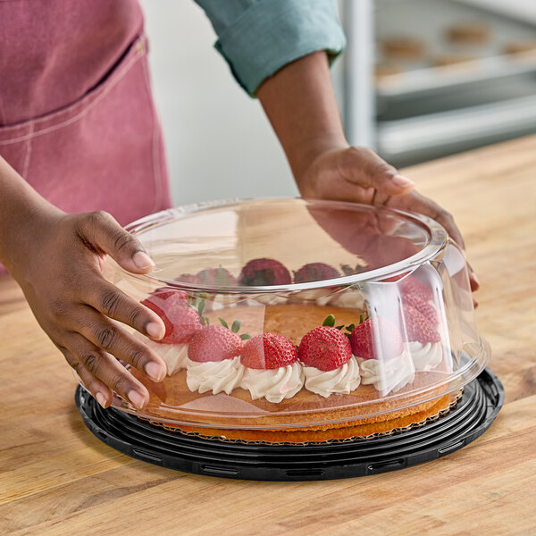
How far apart are the black plastic cake base near (300, 455) and the plastic container near (301, 316) in real space, point to point, in inches? A rough figure will do. Reply in plain English.
The distance is about 4 inches.
i wonder if the strawberry near (175, 317) is wider than 0.77 inches
(yes/no)
yes
